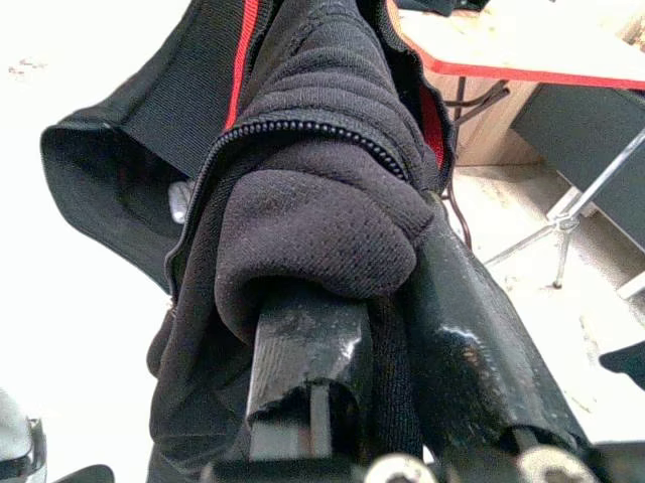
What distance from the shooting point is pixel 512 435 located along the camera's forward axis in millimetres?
62

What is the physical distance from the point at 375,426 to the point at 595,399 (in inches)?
47.56

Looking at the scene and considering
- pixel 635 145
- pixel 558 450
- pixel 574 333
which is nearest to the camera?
pixel 558 450

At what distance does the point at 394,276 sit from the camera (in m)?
0.058

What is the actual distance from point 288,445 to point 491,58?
605 mm

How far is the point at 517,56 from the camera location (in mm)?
593

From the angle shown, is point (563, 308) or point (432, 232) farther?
point (563, 308)

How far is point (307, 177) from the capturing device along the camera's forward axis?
61mm

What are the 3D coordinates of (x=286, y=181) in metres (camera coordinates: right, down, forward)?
(-0.005, -0.008, 0.060)

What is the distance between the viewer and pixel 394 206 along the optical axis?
61 millimetres

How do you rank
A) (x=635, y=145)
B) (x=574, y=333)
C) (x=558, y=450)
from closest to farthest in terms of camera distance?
(x=558, y=450), (x=635, y=145), (x=574, y=333)

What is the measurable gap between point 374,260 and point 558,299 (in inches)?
54.97

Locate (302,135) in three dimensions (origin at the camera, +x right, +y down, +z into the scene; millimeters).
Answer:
(-3, -17, 66)

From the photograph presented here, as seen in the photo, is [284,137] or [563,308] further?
[563,308]

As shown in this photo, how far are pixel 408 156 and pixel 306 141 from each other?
0.019m

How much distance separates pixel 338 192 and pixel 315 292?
14 mm

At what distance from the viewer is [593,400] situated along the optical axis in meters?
0.997

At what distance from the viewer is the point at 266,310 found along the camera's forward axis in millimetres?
59

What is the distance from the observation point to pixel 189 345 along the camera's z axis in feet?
0.328

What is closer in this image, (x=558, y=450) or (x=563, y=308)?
(x=558, y=450)

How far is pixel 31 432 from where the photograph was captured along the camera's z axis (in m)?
0.510

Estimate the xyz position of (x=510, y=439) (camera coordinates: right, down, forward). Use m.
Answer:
(0.029, 0.031, 0.062)
